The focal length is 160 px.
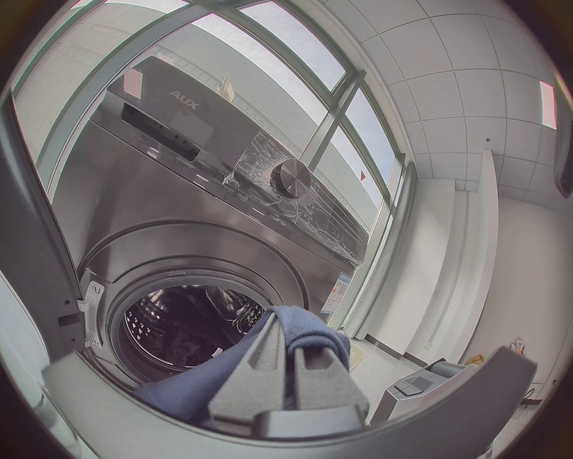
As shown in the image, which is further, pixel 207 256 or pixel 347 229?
pixel 347 229

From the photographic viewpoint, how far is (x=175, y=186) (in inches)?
6.13

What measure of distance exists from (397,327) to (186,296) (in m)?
2.396

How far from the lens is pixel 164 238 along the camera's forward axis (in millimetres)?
164

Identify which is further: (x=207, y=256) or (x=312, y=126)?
(x=312, y=126)

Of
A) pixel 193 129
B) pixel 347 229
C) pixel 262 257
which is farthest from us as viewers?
pixel 347 229

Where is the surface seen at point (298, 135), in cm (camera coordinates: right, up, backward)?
(9.9, 75.8, -114.8)

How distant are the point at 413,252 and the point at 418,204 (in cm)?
84.8

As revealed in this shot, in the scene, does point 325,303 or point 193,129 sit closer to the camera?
point 193,129

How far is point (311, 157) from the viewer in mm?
1043

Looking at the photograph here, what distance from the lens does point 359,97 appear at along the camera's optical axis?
134.8 centimetres

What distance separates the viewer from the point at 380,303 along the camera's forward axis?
185.3cm

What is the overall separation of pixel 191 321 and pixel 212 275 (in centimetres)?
31.0

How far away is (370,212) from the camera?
1.889 metres

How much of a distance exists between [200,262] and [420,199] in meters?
3.057

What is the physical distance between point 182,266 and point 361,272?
6.671 ft

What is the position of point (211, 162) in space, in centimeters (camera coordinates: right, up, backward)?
(-9.1, 8.0, -16.7)

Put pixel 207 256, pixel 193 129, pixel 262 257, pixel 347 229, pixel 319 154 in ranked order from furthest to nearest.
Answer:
pixel 319 154 → pixel 347 229 → pixel 262 257 → pixel 207 256 → pixel 193 129

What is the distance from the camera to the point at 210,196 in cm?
17.9

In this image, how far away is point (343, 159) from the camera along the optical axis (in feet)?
4.591

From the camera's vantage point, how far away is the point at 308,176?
0.235 meters

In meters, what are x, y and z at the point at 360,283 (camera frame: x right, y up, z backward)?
(0.932, -0.696, -1.804)

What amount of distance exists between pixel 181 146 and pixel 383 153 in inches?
95.82
